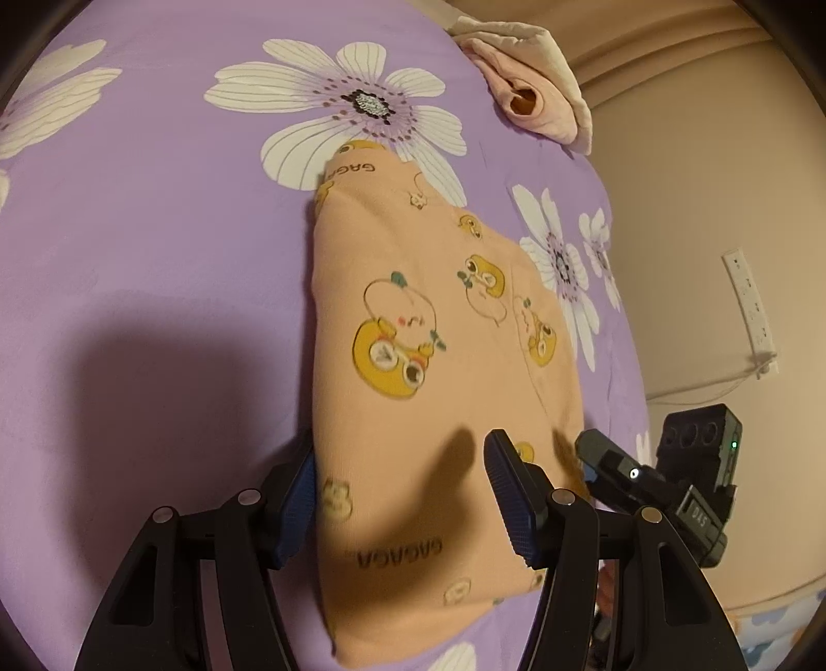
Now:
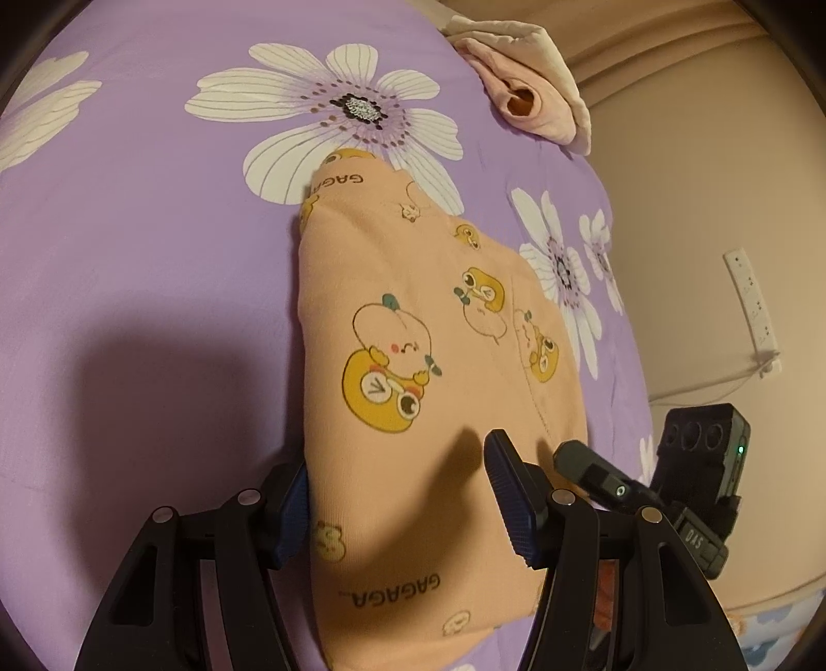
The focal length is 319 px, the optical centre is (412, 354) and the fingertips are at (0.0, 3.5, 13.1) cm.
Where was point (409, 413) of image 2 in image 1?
[413, 382]
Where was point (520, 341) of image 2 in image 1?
[519, 325]
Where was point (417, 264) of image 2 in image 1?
[423, 247]
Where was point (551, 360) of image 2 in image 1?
[548, 345]
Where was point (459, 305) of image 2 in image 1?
[462, 288]
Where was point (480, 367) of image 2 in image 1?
[481, 346]
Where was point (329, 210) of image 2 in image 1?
[343, 195]
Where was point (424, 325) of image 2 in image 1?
[429, 303]
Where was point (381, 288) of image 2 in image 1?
[390, 266]
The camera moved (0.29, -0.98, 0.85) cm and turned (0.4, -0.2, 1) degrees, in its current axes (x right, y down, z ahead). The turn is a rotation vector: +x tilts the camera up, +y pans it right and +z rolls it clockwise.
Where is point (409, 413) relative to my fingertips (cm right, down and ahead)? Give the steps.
In image 1: (413, 382)
Lens distortion: small
Corrected for the turn = (413, 382) rotated by (-0.4, 0.2, -1) degrees = (415, 384)
Disparity in y = 384 − 413 = -29 px
Pixels from centre = 384 − 354 = 30 px
Depth = (focal length × move down − pixels from centre × move ahead) ÷ disparity = (319 × (-0.98) − 30 × 0.85) ÷ (-29) = (-312.62 − 25.5) ÷ (-29) = -338.12 ÷ (-29) = 11.7 cm
Right of the camera = (x − centre x) × depth ÷ focal length = (409 − 412) × 11.7 ÷ 319 = -0.1 cm
Down from the camera = (y − centre y) × depth ÷ focal length = (413 − 354) × 11.7 ÷ 319 = 2.2 cm
From the fingertips = (right, down, depth) − fingertips = (-0.1, 2.2, 11.7) − (0.0, 3.5, 13.1) = (-0.1, -1.3, -1.4) cm
Between the fingers? maybe
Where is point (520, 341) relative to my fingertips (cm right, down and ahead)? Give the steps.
In image 1: (519, 325)
Lens distortion: small
Corrected for the turn = (519, 325) rotated by (-0.4, 0.2, -1) degrees = (520, 325)
Disparity in y = 325 − 341 = -16 px
Pixels from centre = 325 − 354 = -29 px
Depth = (focal length × move down − pixels from centre × move ahead) ÷ disparity = (319 × (-0.98) − (-29) × 0.85) ÷ (-16) = (-312.62 − (-24.65)) ÷ (-16) = -287.97 ÷ (-16) = 18.0 cm
Right of the camera ≈ 6.4 cm
Down from the camera ≈ -0.8 cm
From the fingertips = (right, down, depth) − fingertips = (6.4, -0.8, 18.0) − (0.0, 3.5, 13.1) = (6.4, -4.3, 4.9) cm
Between the fingers? no
